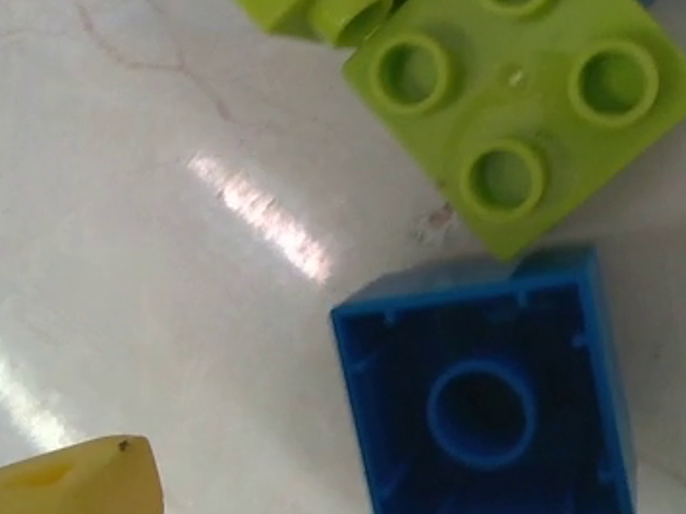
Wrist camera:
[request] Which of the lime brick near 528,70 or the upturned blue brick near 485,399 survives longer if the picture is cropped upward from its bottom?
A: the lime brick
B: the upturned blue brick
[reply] A: the lime brick
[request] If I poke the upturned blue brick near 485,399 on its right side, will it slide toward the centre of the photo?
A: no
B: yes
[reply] B: yes
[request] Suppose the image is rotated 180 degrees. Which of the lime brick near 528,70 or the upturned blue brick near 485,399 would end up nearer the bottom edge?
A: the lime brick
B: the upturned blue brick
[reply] A: the lime brick
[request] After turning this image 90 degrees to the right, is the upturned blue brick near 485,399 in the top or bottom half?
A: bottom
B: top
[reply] A: bottom
